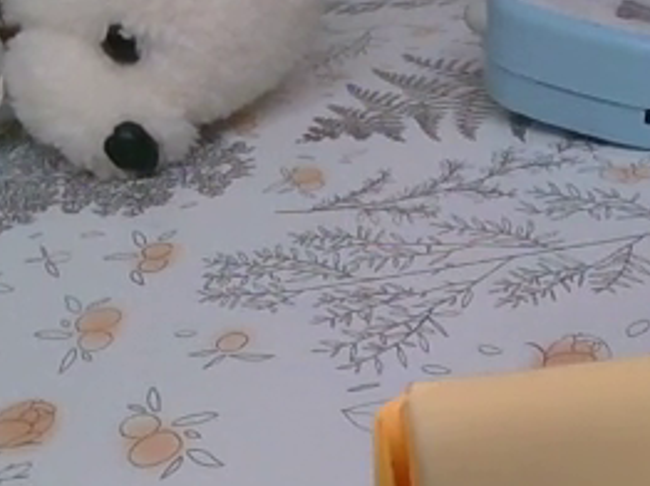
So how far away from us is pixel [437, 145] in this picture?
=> 35.1 centimeters
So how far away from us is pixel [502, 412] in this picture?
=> 7.4 centimeters
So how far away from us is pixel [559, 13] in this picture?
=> 32.3 centimeters
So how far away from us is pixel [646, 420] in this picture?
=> 7.1 centimeters
